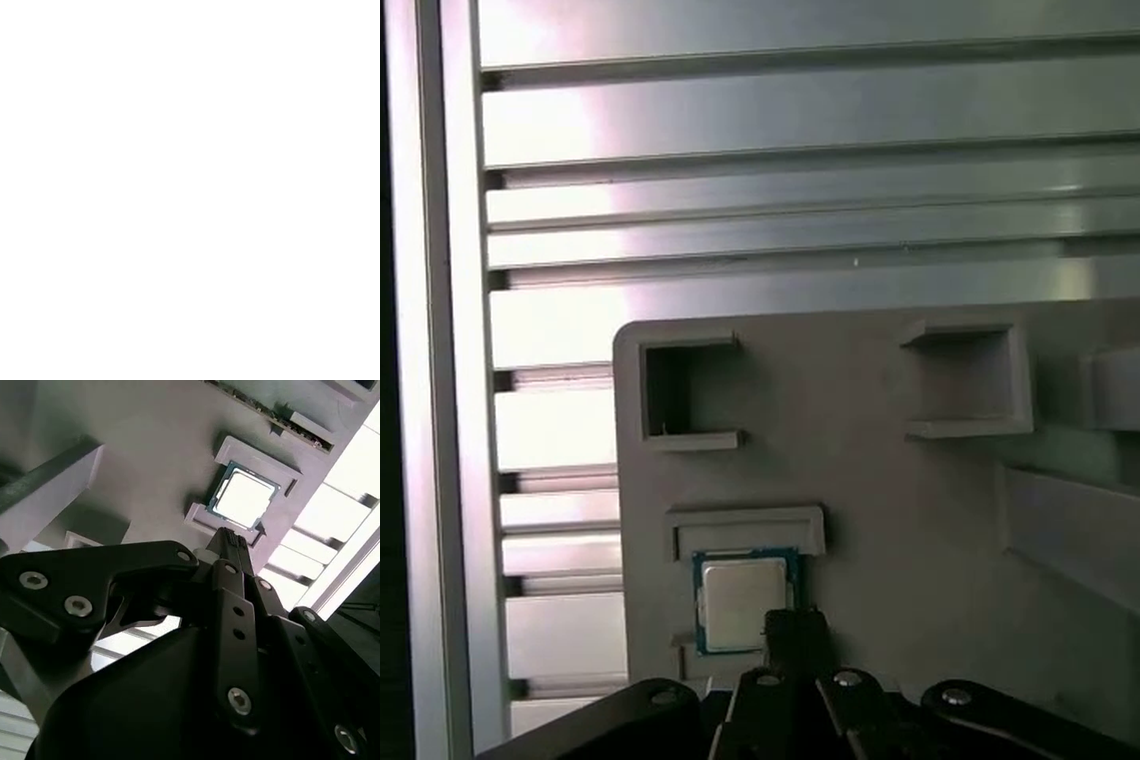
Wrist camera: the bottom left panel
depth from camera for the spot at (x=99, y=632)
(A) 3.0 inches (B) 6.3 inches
A

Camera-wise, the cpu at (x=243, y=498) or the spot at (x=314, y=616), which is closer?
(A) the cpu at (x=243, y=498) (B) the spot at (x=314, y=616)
B

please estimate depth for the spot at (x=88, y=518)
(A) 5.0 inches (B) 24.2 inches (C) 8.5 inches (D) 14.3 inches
C

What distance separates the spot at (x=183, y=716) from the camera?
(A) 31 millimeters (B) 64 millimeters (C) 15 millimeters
B

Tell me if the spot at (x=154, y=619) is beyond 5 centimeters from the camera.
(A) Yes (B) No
A

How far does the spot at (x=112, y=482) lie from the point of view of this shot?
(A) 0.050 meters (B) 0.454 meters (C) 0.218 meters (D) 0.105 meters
C

